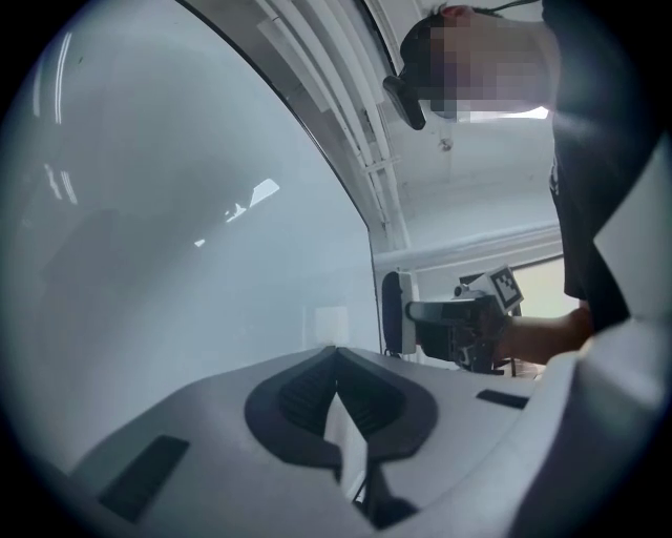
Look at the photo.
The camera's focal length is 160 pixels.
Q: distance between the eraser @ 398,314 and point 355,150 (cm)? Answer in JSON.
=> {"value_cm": 153.1}
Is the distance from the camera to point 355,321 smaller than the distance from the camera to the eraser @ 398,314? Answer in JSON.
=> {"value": false}
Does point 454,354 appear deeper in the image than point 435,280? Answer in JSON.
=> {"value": false}
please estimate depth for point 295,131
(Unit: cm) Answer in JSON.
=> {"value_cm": 25.4}
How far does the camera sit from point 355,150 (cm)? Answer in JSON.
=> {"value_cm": 123.0}
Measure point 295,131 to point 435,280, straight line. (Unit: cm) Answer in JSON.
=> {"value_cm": 234.5}
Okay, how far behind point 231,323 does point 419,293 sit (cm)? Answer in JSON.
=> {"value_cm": 192.6}
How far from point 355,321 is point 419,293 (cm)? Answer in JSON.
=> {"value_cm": 201.2}
